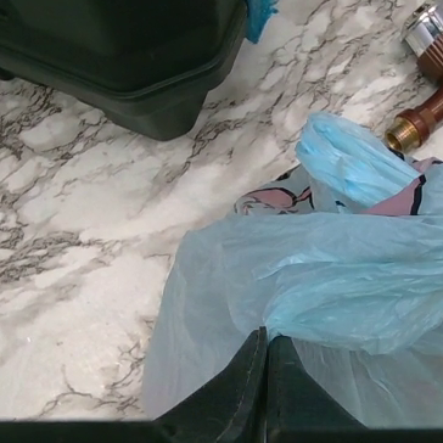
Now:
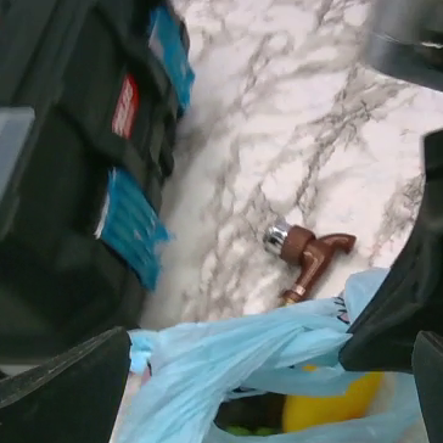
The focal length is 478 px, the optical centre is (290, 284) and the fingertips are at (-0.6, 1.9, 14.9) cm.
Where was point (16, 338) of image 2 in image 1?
[54, 43]
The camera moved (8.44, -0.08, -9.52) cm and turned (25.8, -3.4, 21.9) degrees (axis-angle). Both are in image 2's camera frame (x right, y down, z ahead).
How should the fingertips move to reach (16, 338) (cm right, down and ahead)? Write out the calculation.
In image 1: (54, 43)
Lens distortion: small
With the camera's turn undone = (54, 43) rotated by (-25.8, 3.4, -21.9) degrees = (77, 361)
Disparity in x = 77 − 16 = 61 px
Pixels from centre = 77 − 290 = -213 px
Depth = (focal length × move right − pixels from centre × move ahead) ÷ disparity = (478 × 8.44 − (-213) × (-9.52)) ÷ 61 = (4034.32 − 2027.76) ÷ 61 = 2006.56 ÷ 61 = 32.9 cm
Right of the camera ≈ -19.1 cm
Down from the camera ≈ 3.8 cm
From the fingertips = (right, down, depth) − fingertips = (-19.1, 3.8, 32.9) − (-0.6, 1.9, 14.9) = (-18.5, 1.9, 18.0) cm
Would the fingertips close on that exact spot? no
